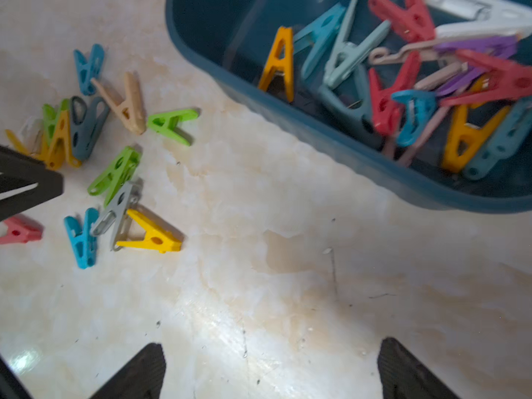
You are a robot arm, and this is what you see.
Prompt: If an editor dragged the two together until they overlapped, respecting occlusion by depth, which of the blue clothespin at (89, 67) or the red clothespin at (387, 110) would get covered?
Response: The blue clothespin

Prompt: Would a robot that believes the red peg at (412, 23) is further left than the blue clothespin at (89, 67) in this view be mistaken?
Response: Yes

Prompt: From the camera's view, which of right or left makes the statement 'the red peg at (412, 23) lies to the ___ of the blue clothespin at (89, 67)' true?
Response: Right

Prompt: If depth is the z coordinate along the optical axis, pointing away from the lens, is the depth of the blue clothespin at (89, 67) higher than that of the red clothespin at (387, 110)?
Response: Yes

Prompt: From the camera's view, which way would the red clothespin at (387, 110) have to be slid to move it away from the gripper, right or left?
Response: Right

